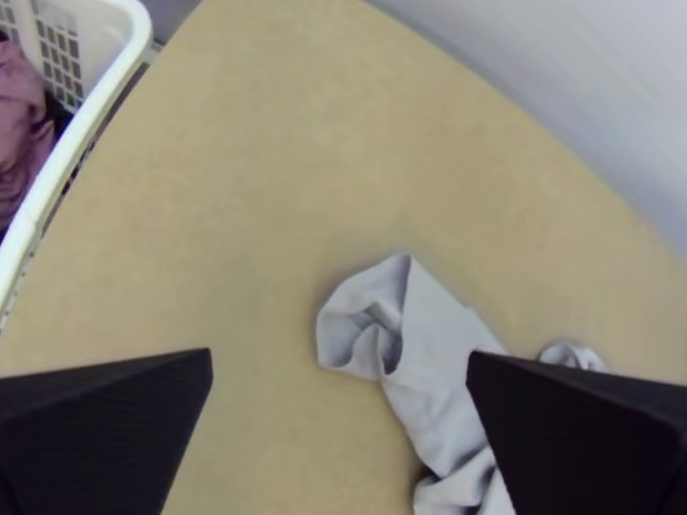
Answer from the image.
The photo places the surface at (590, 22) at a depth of 399 mm.
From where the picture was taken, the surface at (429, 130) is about 419 mm away.
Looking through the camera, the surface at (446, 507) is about 330 mm away.
